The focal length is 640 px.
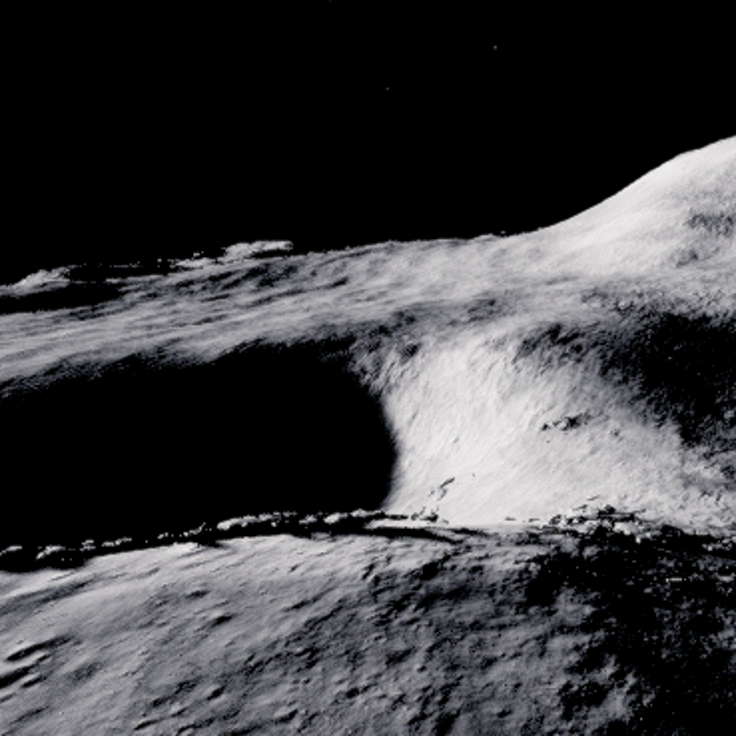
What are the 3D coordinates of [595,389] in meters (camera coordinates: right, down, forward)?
(24.10, 2.64, 69.38)

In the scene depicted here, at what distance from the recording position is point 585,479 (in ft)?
176

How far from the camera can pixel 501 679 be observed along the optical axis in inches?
493

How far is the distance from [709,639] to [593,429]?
49885 millimetres

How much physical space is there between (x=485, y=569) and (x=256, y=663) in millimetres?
7119

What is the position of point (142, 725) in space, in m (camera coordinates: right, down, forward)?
(-4.09, 6.49, 11.21)

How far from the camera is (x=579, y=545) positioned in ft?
70.1

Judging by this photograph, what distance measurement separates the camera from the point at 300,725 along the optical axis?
11.1 meters

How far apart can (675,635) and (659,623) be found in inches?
21.0

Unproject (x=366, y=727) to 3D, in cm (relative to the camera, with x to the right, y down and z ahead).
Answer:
(-6, 635, 1108)

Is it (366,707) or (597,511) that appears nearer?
(366,707)

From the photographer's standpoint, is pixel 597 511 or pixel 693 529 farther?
pixel 597 511

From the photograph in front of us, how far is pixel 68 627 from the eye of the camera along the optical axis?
14.7 metres

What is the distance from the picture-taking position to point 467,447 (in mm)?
71800

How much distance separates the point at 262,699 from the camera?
11856 mm

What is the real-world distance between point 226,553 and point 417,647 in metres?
7.69

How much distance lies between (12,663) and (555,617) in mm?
12257

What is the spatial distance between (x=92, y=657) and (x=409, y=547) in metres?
9.10

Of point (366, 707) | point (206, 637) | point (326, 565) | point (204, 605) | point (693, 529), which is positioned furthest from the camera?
point (693, 529)

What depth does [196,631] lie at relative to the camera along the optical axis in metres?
14.2

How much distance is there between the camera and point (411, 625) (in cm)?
1424

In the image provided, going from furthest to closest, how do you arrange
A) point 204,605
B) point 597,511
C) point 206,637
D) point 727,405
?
point 727,405 > point 597,511 > point 204,605 > point 206,637

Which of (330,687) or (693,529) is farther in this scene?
(693,529)
